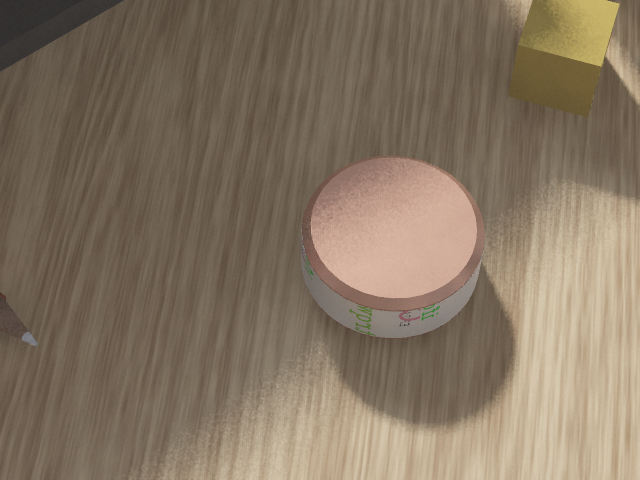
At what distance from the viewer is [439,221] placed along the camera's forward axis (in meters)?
0.765

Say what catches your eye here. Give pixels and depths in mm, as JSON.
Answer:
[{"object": "can", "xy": [391, 246], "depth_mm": 757}]

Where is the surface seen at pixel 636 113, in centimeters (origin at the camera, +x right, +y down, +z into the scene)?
(16.2, -6.5, 84.4)

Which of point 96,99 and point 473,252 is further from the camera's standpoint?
point 96,99

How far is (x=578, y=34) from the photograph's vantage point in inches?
32.14

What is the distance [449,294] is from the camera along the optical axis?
0.748 metres

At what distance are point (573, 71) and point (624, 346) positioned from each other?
5.55 inches

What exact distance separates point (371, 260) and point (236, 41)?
171 mm

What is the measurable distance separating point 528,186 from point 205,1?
20.1 cm

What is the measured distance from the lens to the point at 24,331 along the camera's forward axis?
0.757 m

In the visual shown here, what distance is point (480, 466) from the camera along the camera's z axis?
29.06 inches

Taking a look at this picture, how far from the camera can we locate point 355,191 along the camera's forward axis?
77.3 centimetres

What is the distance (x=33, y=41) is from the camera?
0.850 meters

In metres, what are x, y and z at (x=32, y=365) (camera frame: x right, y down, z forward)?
(-0.132, 0.058, 0.760)

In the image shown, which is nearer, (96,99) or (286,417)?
(286,417)

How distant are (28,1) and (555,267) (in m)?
0.302

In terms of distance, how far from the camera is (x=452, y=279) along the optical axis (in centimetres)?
74.8
